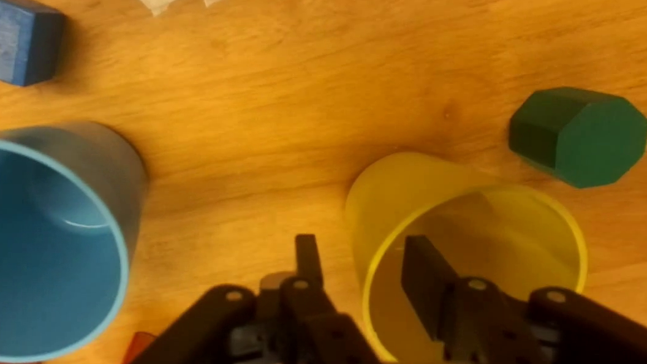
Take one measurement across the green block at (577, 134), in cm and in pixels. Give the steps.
Physical span: about 4.1 cm
Edge pixels: (568, 184), (587, 89)
Apparent span = sqrt((587 - 568)^2 + (184 - 89)^2) = 97 px
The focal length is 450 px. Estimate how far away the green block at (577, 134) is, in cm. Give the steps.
Depth = focal length * physical span / apparent span = 450 * 4.1 / 97 = 19.0 cm
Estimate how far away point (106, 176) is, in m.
0.152
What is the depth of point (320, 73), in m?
0.208
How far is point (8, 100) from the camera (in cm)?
20.3
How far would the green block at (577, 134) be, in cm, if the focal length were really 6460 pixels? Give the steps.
Depth = focal length * physical span / apparent span = 6460 * 4.1 / 97 = 273.1 cm
